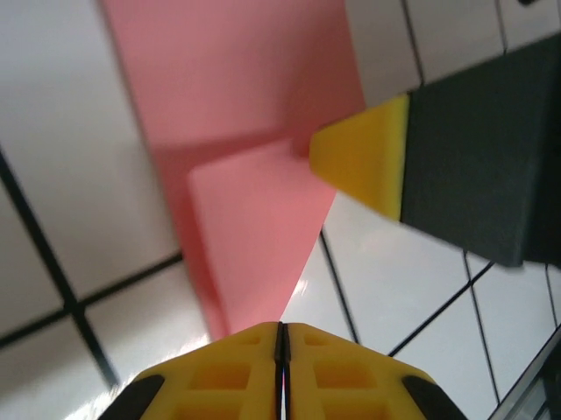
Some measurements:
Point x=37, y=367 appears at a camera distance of 4 inches.
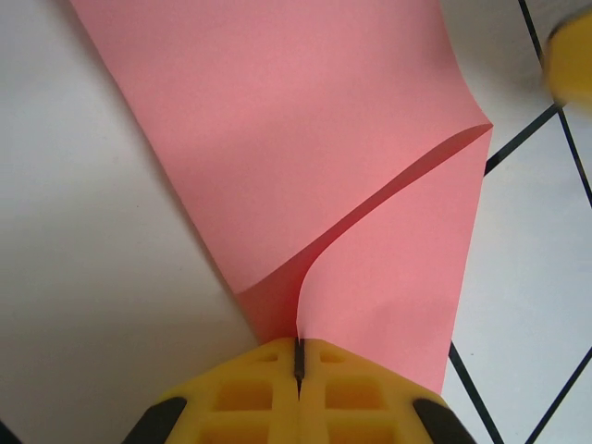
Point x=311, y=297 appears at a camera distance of 4 inches.
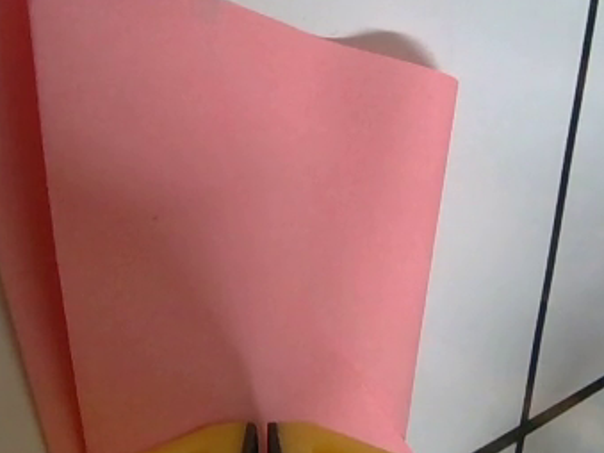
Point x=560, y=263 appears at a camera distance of 6 inches.
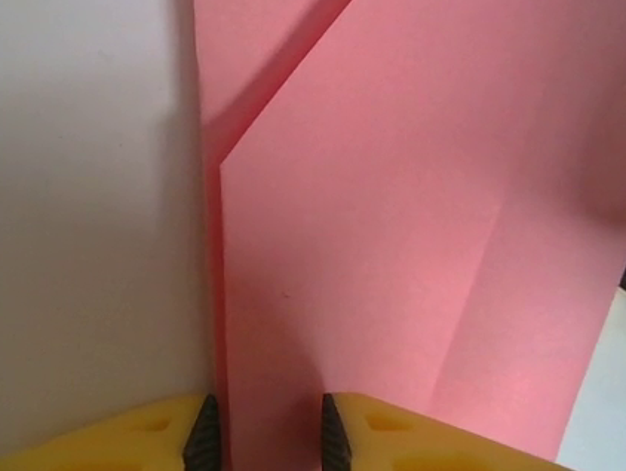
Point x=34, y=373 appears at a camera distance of 3 inches.
